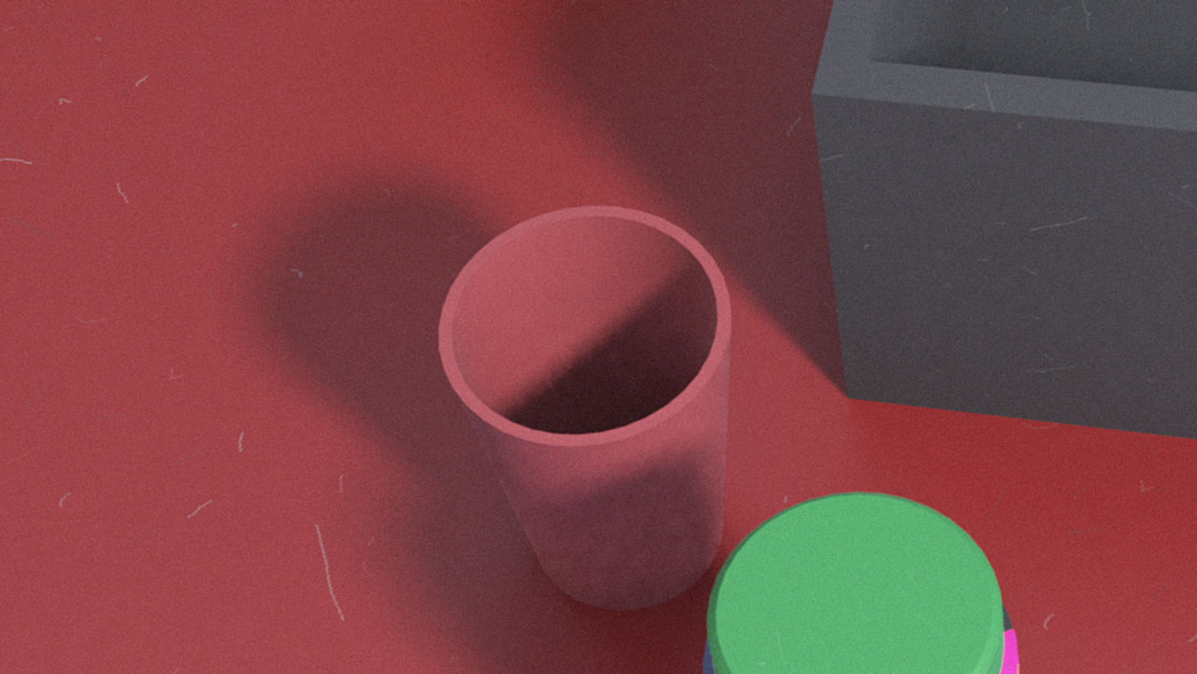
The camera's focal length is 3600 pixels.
In terms of distance to the camera, which is greater: point [536, 465] or point [791, 99]? Answer: Point [791, 99].
hey which is further back, point [900, 523] or the cup at [594, 364] Answer: The cup at [594, 364].
Is point [463, 402] more distant from the camera than 330 mm? (yes/no) Answer: Yes.
From the camera, how far is point [841, 251]? Roughly is fine. Answer: 846 mm.
1200 mm — is point [1073, 83] closer than that to the camera? (yes/no) Answer: Yes.
What's the range from the camera to point [855, 88]? Roughly is fine. Answer: 799 mm.
Tell me the distance between point [536, 465] and the cup at [594, 364]. Roughly is fine. Answer: 66 mm.
Using depth, how far is point [791, 99] from point [463, 402]? Roughly is fine. Answer: 187 mm.
